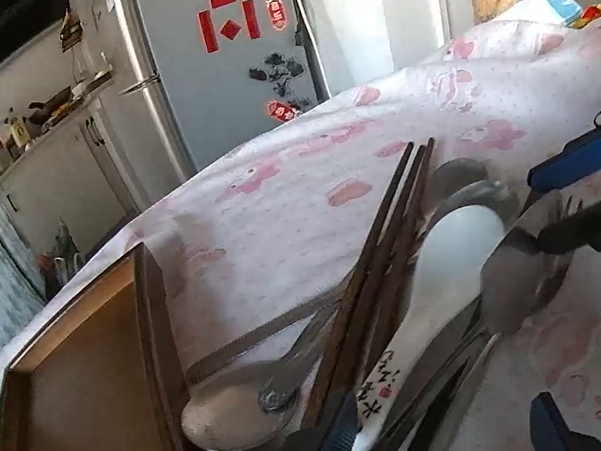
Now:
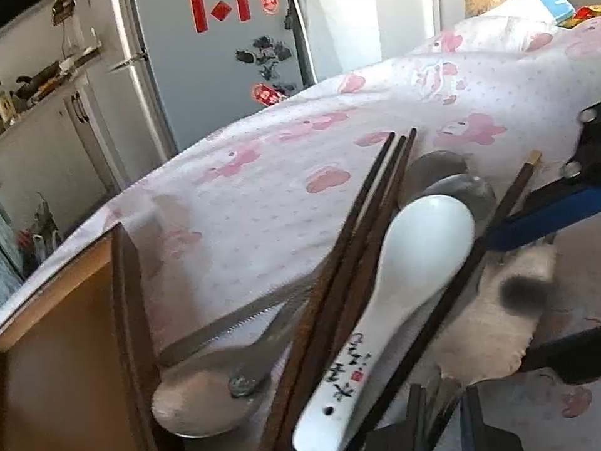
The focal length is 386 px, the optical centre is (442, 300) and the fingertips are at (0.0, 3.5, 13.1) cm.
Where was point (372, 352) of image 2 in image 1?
[402, 367]
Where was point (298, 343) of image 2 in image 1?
[329, 355]
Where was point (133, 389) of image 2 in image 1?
[161, 405]
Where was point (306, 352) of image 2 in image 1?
[336, 364]
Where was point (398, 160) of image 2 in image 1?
[419, 168]
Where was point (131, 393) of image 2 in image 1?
[159, 410]
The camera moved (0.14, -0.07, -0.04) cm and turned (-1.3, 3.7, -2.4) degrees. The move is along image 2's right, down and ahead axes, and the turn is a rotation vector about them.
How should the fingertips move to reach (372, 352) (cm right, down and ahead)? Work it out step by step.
Same point in image 1: (402, 367)
Lens distortion: small
Corrected for the turn = (402, 367) rotated by (1.3, -3.7, 2.4) degrees = (374, 356)
Shift in y = 356 − 352 = 4 px, too small to triangulate
Estimated depth ≈ 13.9 cm
Right of the camera = (x − centre x) × depth / focal length = (372 − 442) × 13.9 / 386 = -2.5 cm
Down from the camera = (y − centre y) × depth / focal length = (352 − 300) × 13.9 / 386 = 1.9 cm
Offset = (right, down, depth) − fingertips = (-2.5, 1.9, 13.9) − (0.0, 3.5, 13.1) = (-2.5, -1.6, 0.8) cm
Would the fingertips close on that exact spot? maybe
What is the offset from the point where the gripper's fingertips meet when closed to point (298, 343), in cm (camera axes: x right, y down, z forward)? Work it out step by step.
Same point in image 1: (329, 355)
Lens distortion: small
Corrected for the turn = (329, 355) rotated by (1.3, -3.7, 2.4) degrees = (300, 342)
Shift in x = 300 − 298 = 2 px, too small to triangulate
Estimated depth ≈ 14.9 cm
Right of the camera ≈ -5.9 cm
Down from the camera ≈ 1.8 cm
Offset = (right, down, depth) − fingertips = (-5.9, 1.8, 14.9) − (0.0, 3.5, 13.1) = (-5.9, -1.7, 1.8) cm
Would the fingertips close on that exact spot? no
